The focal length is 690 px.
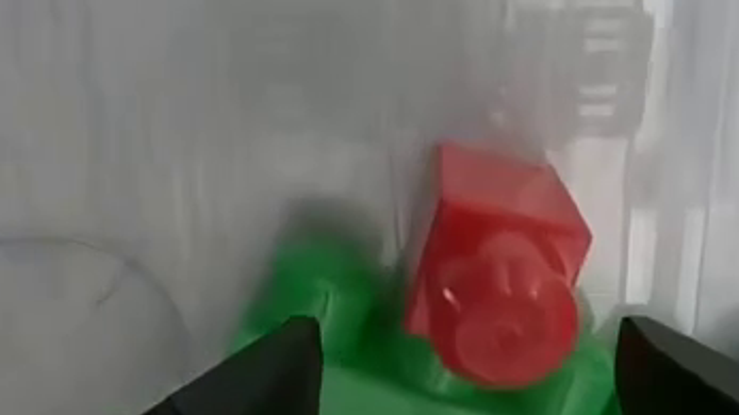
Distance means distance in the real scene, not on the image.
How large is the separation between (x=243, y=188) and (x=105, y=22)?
0.05 meters

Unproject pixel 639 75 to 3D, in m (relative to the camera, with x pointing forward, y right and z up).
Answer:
(0.175, 0.069, 0.034)

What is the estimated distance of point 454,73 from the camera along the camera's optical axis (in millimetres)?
178

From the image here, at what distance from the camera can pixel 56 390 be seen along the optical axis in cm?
21.5

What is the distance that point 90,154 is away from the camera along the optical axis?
191mm

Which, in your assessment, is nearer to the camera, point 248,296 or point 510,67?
point 510,67

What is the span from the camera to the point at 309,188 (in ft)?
0.62

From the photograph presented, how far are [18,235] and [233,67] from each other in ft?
0.26

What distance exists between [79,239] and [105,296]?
0.02 m

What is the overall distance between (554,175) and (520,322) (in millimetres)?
56

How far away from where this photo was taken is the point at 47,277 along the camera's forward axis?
0.670 ft

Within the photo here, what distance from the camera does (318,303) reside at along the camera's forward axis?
0.16 meters

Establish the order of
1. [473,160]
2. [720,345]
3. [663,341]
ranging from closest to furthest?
[663,341], [473,160], [720,345]

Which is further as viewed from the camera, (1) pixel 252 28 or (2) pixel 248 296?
(2) pixel 248 296

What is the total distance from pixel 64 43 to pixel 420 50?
0.09 meters

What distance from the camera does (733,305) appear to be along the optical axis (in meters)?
0.19

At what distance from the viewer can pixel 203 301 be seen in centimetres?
20.3

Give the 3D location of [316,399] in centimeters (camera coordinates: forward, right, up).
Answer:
(9.6, -0.7, -2.7)

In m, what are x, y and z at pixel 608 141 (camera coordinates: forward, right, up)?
(0.180, 0.063, 0.017)

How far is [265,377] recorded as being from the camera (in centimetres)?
8.1

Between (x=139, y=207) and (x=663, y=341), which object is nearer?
(x=663, y=341)

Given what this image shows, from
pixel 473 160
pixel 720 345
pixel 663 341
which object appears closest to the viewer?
pixel 663 341

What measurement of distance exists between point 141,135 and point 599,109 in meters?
0.12
